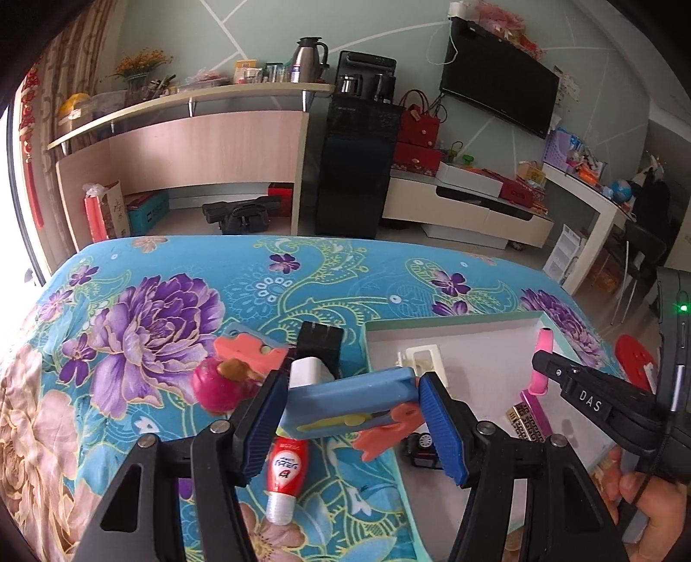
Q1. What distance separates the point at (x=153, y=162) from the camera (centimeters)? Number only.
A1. 100.5

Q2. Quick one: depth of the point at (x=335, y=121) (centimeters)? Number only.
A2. 94.7

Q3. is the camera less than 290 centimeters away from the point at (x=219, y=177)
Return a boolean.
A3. True

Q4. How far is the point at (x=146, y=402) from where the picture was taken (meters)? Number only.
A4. 0.180

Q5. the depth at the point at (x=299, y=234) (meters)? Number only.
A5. 1.270

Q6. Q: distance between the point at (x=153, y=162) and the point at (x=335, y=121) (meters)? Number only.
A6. 1.029

